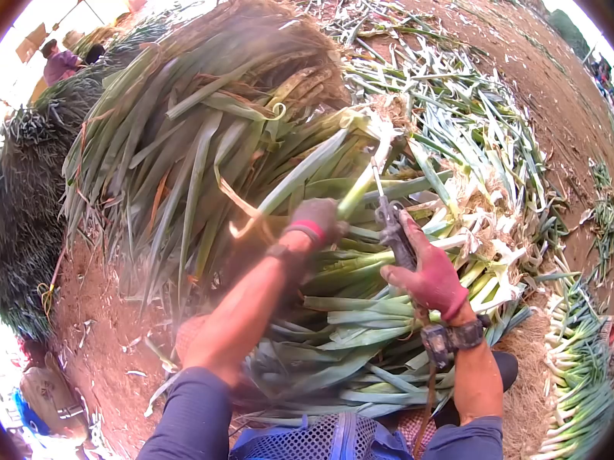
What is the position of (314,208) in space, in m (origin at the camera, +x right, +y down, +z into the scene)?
(0.013, -0.035, 0.386)

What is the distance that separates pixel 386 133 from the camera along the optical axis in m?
0.50

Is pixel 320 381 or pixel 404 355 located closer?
pixel 320 381

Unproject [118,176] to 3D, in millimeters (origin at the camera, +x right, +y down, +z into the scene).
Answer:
(-404, -117, 374)

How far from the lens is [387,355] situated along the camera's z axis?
412 mm

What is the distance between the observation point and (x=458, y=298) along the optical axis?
0.25m

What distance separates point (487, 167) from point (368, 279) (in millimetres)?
525

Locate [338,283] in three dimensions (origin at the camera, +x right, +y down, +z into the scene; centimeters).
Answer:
(6.3, 10.8, 46.2)

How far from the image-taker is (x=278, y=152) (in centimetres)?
52.3

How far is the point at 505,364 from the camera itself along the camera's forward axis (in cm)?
33.5

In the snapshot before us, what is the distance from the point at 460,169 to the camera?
532 millimetres

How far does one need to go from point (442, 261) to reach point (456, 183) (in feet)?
1.17

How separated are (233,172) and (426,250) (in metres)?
0.35

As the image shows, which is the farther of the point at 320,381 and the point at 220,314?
the point at 320,381

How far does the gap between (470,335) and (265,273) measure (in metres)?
0.30

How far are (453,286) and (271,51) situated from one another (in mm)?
652

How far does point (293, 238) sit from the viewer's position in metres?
0.35

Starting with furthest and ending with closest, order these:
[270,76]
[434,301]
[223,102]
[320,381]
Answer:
[270,76], [223,102], [320,381], [434,301]

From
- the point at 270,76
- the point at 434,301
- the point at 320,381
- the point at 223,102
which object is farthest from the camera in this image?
the point at 270,76

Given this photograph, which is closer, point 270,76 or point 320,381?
point 320,381

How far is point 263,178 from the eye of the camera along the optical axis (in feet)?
1.71

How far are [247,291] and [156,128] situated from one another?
1.301ft

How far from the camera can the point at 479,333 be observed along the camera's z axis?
23.1 centimetres
